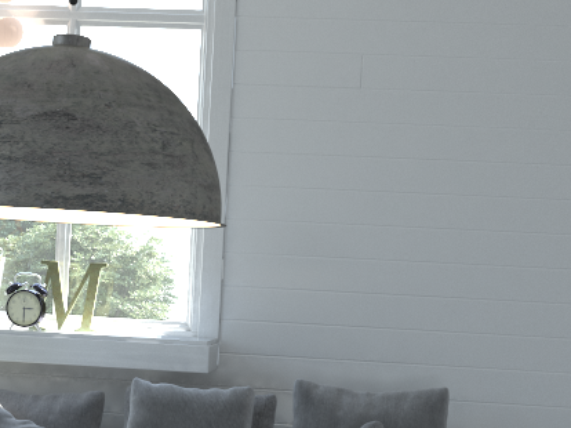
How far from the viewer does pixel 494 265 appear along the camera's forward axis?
209 inches

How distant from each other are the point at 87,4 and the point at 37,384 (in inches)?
67.9

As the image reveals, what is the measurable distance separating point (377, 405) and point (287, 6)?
1798 mm

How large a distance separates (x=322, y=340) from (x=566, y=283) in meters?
1.08

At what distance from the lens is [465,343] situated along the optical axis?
5289mm

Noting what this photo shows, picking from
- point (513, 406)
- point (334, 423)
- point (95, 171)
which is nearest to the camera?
point (95, 171)

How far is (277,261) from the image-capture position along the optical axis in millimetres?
5375

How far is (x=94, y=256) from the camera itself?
551 cm

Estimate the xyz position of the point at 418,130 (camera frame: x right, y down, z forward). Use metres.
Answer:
(0.58, -0.36, 5.36)

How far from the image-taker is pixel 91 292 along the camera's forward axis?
533 centimetres

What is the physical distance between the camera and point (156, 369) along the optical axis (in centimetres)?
509

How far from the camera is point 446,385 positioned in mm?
5285

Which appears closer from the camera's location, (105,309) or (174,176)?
(174,176)

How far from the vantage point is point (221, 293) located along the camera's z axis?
5.39 m

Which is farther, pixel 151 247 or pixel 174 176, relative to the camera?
pixel 151 247

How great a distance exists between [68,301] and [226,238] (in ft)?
2.59

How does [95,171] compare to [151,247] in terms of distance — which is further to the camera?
[151,247]

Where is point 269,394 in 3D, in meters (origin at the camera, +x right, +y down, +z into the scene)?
(-0.07, 0.74, 5.00)

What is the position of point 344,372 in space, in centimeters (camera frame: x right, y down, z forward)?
(26, 69, 532)

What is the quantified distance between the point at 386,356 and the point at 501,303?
54 centimetres

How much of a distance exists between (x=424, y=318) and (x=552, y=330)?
549mm

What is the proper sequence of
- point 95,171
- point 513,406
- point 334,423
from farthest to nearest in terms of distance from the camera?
point 513,406, point 334,423, point 95,171

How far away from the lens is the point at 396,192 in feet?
17.6
